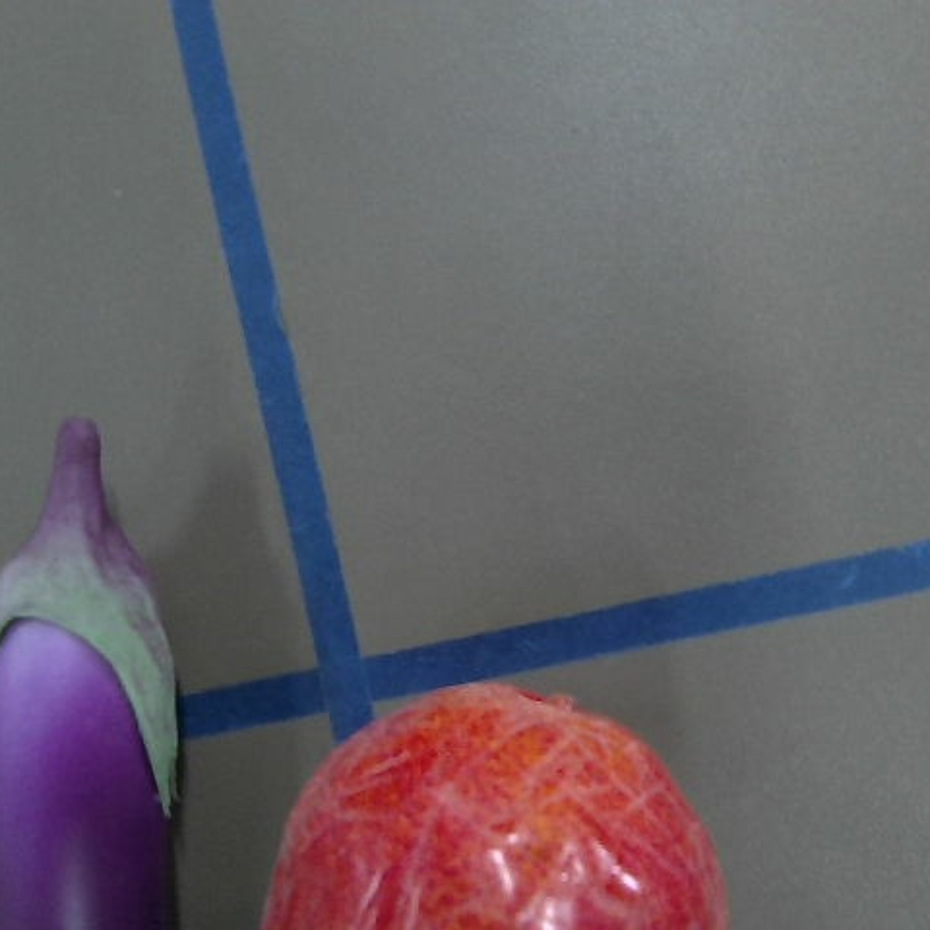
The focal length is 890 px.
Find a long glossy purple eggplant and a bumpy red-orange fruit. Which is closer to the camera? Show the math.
Long glossy purple eggplant: pixel (70, 760), depth ~ 16.8 cm
Bumpy red-orange fruit: pixel (493, 805), depth ~ 13.4 cm
Depths: 13.4 < 16.8
Closer: bumpy red-orange fruit
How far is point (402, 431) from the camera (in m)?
0.20
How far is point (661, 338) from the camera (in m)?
0.20
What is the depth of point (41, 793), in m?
0.17
